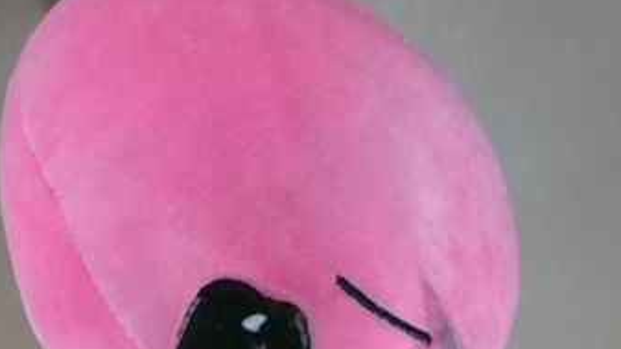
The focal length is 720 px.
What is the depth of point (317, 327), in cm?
18.9
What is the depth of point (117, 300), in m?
0.195
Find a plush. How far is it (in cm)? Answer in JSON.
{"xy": [258, 224], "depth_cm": 20.0}
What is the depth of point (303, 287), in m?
0.195
